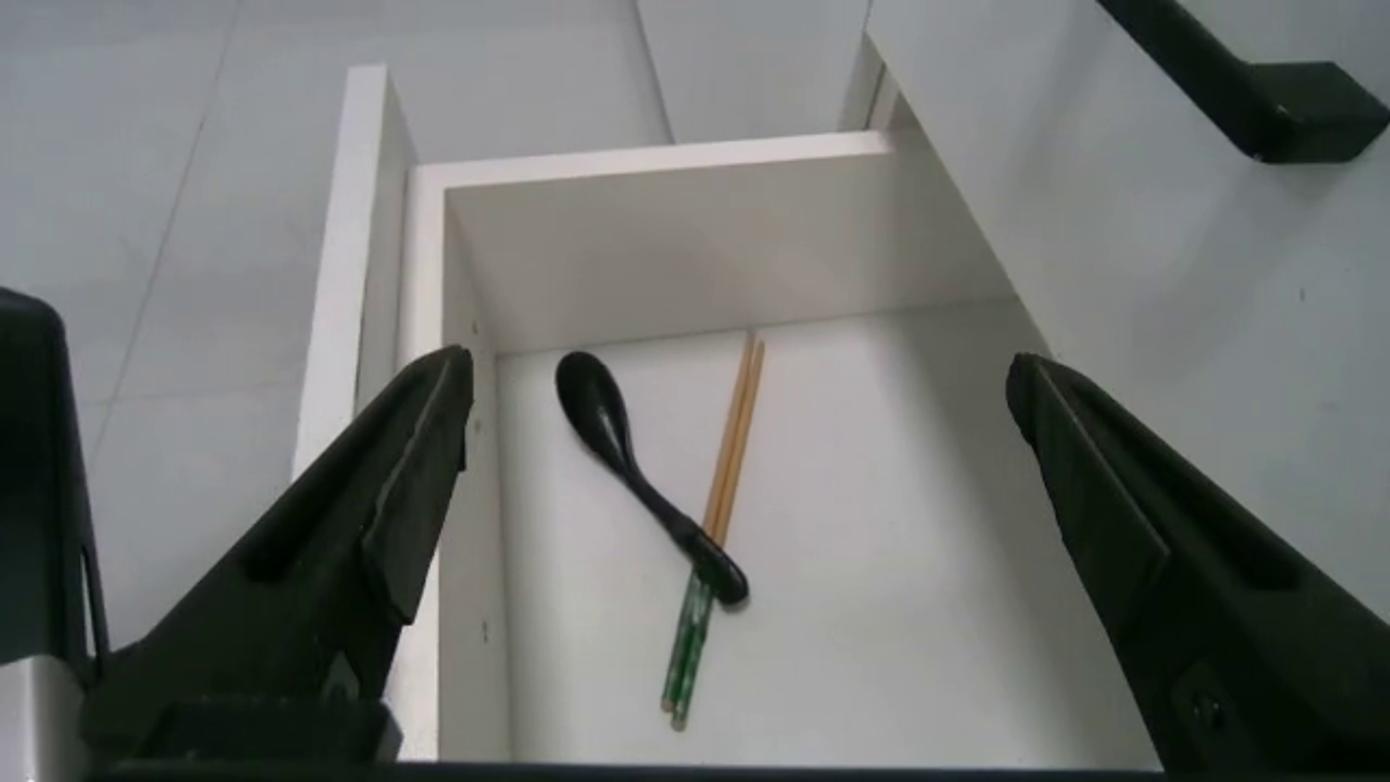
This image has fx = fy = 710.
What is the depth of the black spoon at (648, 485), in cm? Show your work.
Actual size ≈ 17.1 cm
Edges: (565, 359), (726, 604)
Size in pixels = √((726 − 565)² + (604 − 359)²) = 293 px
Depth = focal length × actual size / size in pixels = 710 × 17.1 / 293 = 41.4 cm
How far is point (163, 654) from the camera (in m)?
0.068
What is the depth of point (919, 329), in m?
0.484
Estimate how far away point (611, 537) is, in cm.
39.0
